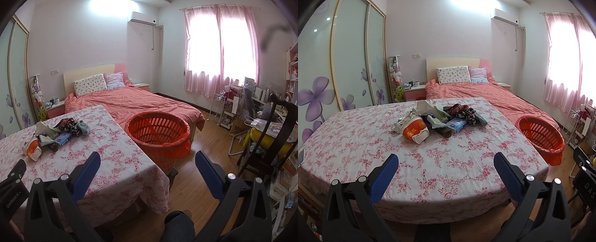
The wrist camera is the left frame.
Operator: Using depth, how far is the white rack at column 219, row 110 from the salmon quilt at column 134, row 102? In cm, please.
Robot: 177.9 cm or so.
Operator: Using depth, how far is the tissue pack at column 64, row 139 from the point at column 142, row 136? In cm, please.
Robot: 39.9 cm or so.
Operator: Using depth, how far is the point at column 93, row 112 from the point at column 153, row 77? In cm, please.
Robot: 298.1 cm or so.
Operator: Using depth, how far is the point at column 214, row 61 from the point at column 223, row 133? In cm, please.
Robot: 148.1 cm or so.
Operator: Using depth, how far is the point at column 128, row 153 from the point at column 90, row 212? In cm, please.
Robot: 22.0 cm or so.
